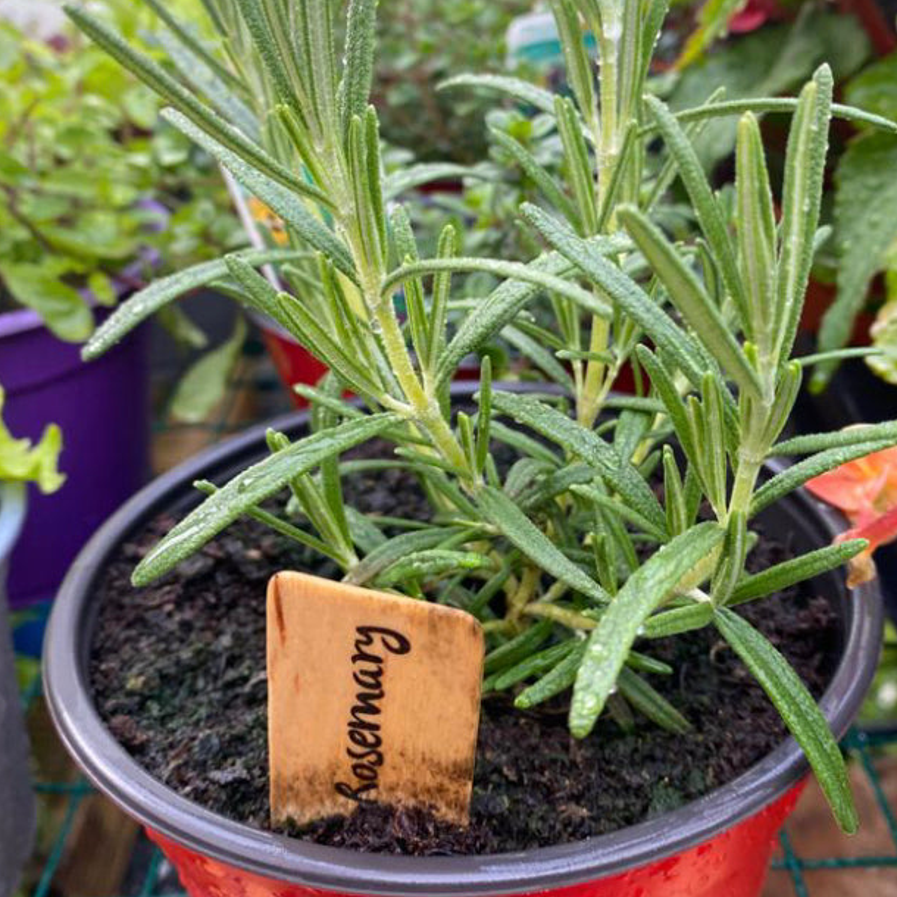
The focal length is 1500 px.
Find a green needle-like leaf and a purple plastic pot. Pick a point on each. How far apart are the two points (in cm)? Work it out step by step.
Green needle-like leaf: pixel (252, 493), depth ≈ 24.1 cm
Purple plastic pot: pixel (84, 427), depth ≈ 47.3 cm
Offset in the image plane ≈ 8.7 cm
Depth offset = 47.3 - 24.1 = 23.2 cm
Straight-line distance = √(offset in the image plane² + depth offset²) = √(8.7² + 23.2²) = 24.8 cm
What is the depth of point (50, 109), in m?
0.48
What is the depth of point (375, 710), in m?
0.26
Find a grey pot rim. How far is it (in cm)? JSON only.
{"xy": [411, 871], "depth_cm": 24.5}
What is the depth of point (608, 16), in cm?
28.8
